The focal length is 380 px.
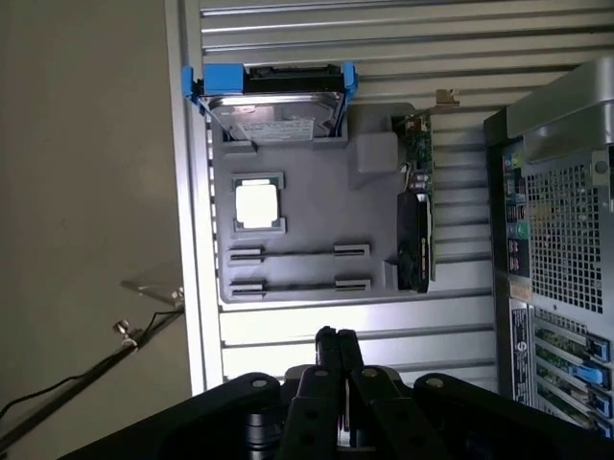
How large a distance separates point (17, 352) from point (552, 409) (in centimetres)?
155.0

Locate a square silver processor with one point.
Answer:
(257, 204)

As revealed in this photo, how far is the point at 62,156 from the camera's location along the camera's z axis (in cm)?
125.9

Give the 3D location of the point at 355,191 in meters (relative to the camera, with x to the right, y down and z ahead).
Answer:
(0.052, -0.045, 0.399)

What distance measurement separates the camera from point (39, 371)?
4.195 feet

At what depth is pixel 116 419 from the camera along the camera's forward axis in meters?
1.266

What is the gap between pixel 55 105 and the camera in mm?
1259

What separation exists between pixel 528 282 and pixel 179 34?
43.9cm

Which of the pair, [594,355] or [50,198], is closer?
[594,355]

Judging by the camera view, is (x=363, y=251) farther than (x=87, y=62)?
No

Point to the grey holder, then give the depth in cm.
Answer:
(317, 192), 40.0 cm

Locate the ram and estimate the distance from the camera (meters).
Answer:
(298, 253), 0.395 meters

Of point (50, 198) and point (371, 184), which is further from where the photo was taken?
point (50, 198)

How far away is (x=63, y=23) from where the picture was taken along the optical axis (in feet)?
4.117

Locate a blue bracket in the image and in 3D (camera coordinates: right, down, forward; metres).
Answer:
(224, 78), at (-0.055, -0.104, 0.249)

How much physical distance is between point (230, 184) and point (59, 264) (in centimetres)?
116.0

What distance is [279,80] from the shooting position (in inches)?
9.99

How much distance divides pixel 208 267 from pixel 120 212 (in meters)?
0.992

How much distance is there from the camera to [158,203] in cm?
125.0

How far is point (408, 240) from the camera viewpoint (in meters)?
0.351

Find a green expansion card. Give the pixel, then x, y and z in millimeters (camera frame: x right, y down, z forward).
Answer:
(415, 206), at (96, -24, 332)

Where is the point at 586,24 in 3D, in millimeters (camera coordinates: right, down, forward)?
(302, -226, 403)
